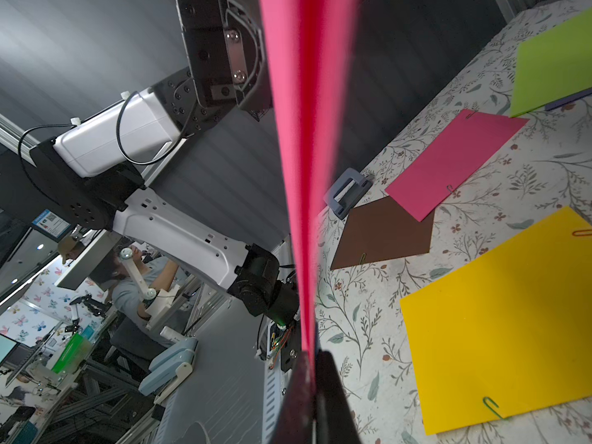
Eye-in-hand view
What's the distance from my viewpoint to the spot at pixel (327, 335)? Measure in mm.
Answer: The estimated depth of the spot at pixel (327, 335) from the camera is 441 millimeters.
Going by depth from the camera, is the spot at pixel (71, 166) the nearer one relative to the spot at pixel (240, 80)? Write 1 for yes and 0 for no.
Answer: 0
So how far is the spot at pixel (21, 355) from the spot at pixel (327, 335)? Measure in mm.
Answer: The Euclidean distance from the spot at pixel (21, 355) to the spot at pixel (327, 335) measures 3546 millimeters.
Estimate how far from the lens the spot at pixel (494, 364) is. Measure in mm.
Answer: Measured from the camera, the spot at pixel (494, 364) is 244 millimeters away.
How distant is the spot at pixel (47, 86) from the spot at pixel (467, 54)? Measure in mm.
Answer: The segment joining the spot at pixel (467, 54) and the spot at pixel (47, 86) has a length of 974 millimeters.
